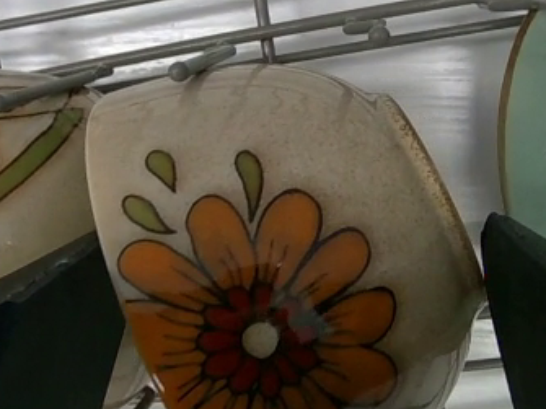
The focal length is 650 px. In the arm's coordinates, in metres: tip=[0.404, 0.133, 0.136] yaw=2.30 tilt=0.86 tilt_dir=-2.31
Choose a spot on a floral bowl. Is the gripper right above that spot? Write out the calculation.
Floral bowl: pixel (286, 241)
Going straight down, the gripper lands at: (307, 231)
Offset right in the image ≈ 0.000 m
Offset up in the image ≈ 0.001 m
Image right, in the arm's axes = (cos(yaw), sin(yaw)) = (cos(2.30), sin(2.30)) = (-0.666, 0.746)
Image up, in the arm's axes = (-sin(yaw), cos(yaw)) = (-0.746, -0.666)
Move = offset right * image right + offset up * image up = 0.000 * (-0.666, 0.746) + 0.001 * (-0.746, -0.666) = (-0.001, -0.001) m
Target = tip + move = (0.404, 0.133) + (-0.001, -0.001) = (0.403, 0.132) m
Length of the move = sqrt((-0.001)^2 + (-0.001)^2) = 0.001 m
Lined up (within 0.02 m)? 0.001 < 0.02, so yes
